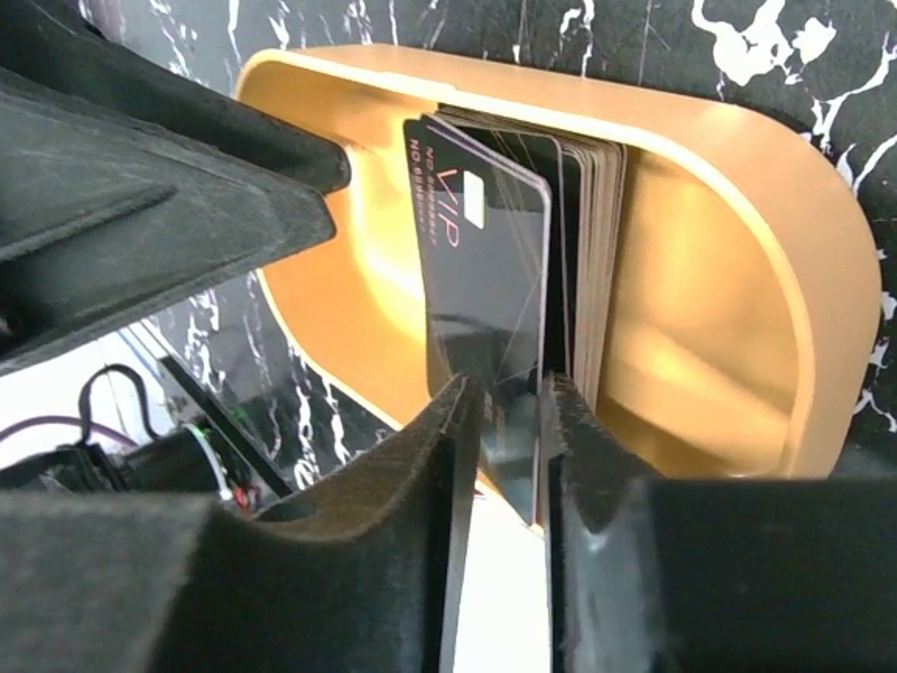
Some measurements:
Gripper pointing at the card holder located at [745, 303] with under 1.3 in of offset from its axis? No
